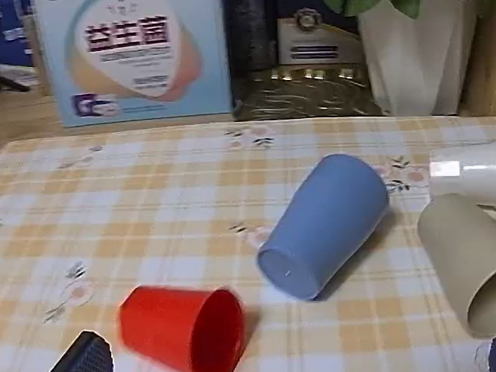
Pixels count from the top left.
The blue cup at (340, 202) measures 0.060 metres across.
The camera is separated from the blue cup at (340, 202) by 0.344 metres.
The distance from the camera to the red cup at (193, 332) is 0.251 metres.
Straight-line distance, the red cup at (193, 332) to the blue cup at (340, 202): 0.148 metres.
